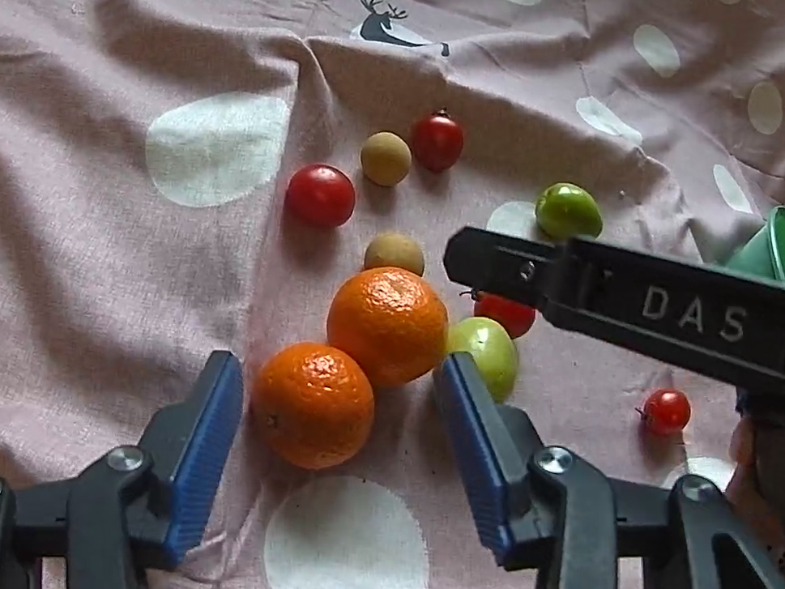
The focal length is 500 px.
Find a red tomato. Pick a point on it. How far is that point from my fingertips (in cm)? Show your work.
Where the fingertips would meet: at (348, 369), depth ≈ 13.1 cm
Red tomato: at (317, 197), depth ≈ 21.4 cm
Ahead = object depth − fingertip depth = 21.4 − 13.1 = 8.3 cm
Right of the fingertips ≈ -1.3 cm
Down from the fingertips ≈ -5.3 cm
Total distance = √(ahead² + right² + down²) = √(8.3² + (-1.3)² + (-5.3)²) = 9.9 cm
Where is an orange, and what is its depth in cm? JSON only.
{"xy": [313, 402], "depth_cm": 14.9}
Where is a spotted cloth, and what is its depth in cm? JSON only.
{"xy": [7, 215], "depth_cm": 16.9}
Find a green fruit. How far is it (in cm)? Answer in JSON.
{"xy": [475, 336], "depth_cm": 19.0}
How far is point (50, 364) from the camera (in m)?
0.15
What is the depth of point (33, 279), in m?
0.16
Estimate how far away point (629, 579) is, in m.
0.16
